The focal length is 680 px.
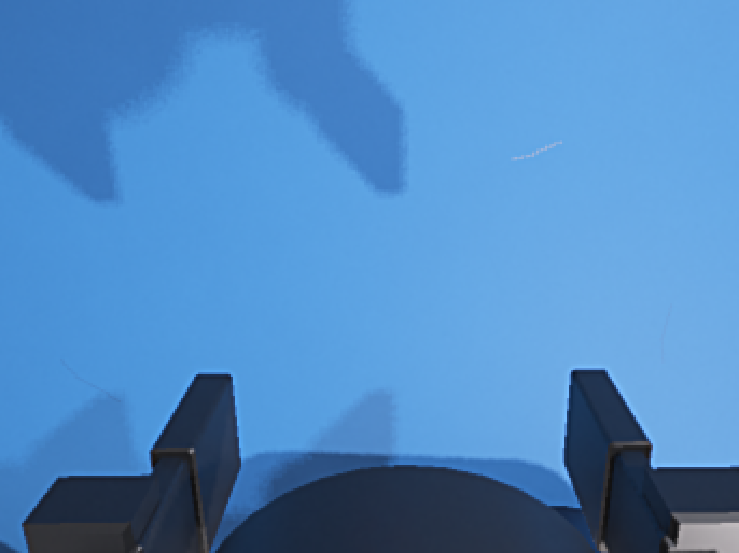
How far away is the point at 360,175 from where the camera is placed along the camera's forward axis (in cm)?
19.9

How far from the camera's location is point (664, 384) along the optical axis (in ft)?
0.722

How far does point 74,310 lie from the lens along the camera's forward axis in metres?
0.214

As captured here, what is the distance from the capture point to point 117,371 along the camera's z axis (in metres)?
0.221

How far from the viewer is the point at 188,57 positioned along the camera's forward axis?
0.189m

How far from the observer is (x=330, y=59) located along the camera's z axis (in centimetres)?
18.8

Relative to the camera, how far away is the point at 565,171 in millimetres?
197

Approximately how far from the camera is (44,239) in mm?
207
